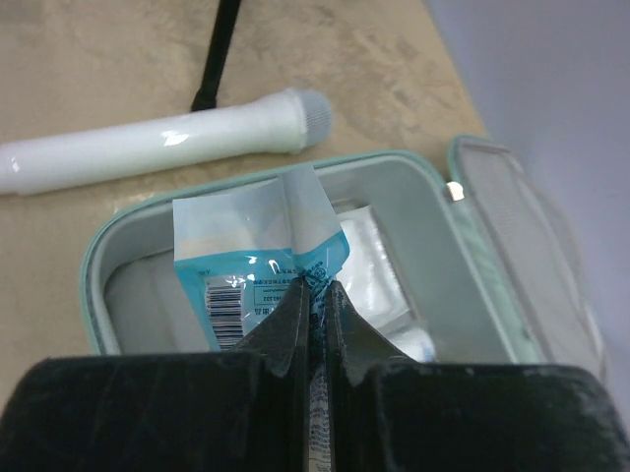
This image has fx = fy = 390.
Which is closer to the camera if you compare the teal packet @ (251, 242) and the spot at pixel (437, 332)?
The teal packet @ (251, 242).

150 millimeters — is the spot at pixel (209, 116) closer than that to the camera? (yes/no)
No.

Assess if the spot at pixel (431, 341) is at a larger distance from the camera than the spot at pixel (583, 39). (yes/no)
No.

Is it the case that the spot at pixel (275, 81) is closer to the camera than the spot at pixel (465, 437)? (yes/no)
No.

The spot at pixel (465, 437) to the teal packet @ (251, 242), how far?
Approximately 132 millimeters.

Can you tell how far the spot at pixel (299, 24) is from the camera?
Approximately 365 millimeters.

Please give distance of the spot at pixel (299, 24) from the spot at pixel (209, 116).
Approximately 168 millimeters.

